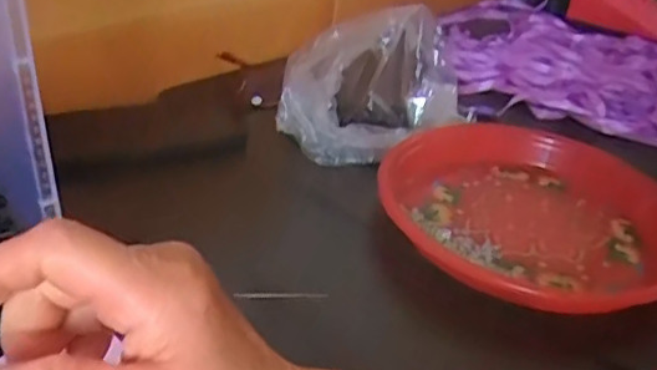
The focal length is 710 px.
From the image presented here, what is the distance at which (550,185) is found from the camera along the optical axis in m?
0.60

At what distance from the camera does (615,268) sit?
505mm

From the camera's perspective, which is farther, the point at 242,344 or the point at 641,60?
the point at 641,60

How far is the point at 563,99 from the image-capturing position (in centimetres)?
72.7

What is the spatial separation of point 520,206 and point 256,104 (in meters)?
0.26

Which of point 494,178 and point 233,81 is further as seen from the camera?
point 233,81

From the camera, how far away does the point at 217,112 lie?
656mm

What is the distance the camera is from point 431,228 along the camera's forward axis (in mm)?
526

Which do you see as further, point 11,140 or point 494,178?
point 494,178

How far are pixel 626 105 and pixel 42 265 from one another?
65.1 cm

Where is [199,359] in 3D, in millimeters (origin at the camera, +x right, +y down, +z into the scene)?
(-42, 57, 233)

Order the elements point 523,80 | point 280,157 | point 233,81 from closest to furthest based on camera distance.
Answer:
1. point 280,157
2. point 233,81
3. point 523,80

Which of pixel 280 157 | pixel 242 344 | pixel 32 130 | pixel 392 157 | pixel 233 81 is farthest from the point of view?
pixel 233 81

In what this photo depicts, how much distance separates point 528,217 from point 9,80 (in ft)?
1.24

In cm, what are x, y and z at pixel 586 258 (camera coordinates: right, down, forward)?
(18.7, 5.3, 51.1)

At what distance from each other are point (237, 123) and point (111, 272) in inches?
16.29

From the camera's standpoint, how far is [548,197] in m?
0.58

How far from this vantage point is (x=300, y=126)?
1.923ft

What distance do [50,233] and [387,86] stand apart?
45.0cm

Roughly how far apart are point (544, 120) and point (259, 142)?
309 mm

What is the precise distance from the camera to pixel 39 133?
0.37m

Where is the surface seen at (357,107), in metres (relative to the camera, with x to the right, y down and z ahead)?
(0.026, -0.069, 0.643)

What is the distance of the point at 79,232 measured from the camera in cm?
24.0
